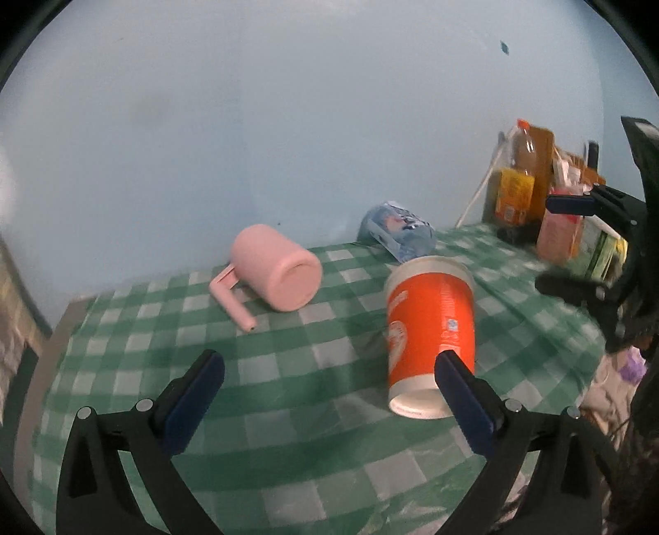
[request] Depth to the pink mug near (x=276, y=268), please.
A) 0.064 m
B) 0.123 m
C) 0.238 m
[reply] C)
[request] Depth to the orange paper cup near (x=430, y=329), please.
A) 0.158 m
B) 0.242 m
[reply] A)
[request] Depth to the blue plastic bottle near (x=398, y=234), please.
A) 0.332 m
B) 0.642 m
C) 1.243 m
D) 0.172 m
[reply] A)
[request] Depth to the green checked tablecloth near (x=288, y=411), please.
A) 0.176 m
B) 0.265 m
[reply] A)
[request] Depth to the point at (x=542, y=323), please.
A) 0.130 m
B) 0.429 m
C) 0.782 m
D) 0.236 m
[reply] D)
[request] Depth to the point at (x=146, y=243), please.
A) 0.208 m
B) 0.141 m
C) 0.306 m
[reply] C)
